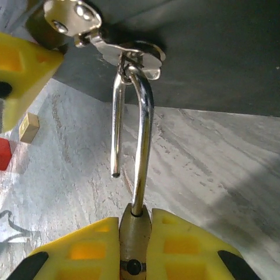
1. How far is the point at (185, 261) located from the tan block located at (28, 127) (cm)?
about 28 centimeters
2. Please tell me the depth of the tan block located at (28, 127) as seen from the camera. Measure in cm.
about 28 centimeters
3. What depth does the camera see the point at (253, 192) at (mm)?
about 89 millimeters
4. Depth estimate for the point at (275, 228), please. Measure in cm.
about 8 centimeters
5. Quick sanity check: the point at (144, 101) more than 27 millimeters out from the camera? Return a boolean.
true
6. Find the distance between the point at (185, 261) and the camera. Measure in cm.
about 6 centimeters
